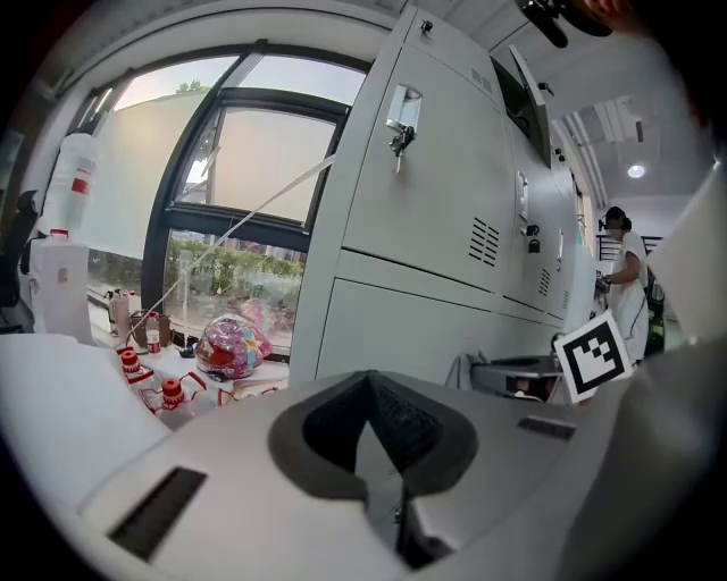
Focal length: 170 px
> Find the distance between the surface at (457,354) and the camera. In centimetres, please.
23.7
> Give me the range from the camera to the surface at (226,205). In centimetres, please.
74.6
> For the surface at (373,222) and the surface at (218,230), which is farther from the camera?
surface at (218,230)
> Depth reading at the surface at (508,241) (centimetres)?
24.6
